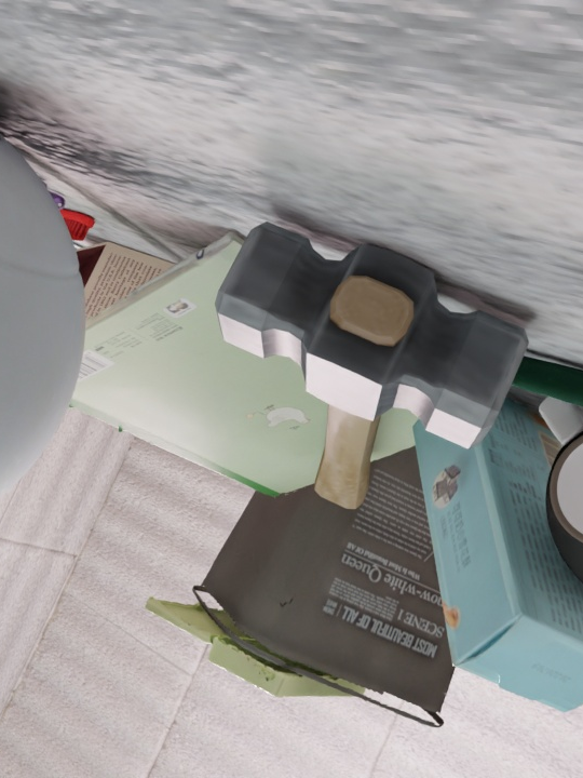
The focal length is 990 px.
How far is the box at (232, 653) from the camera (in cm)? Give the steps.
Edges: (150, 596), (315, 697)
Physical size ≈ 15.9 cm
Apparent size = √((315 − 150)² + (697 − 596)²) = 193 px
Distance = focal length × physical size / apparent size = 990 × 15.9 / 193 = 81.6 cm
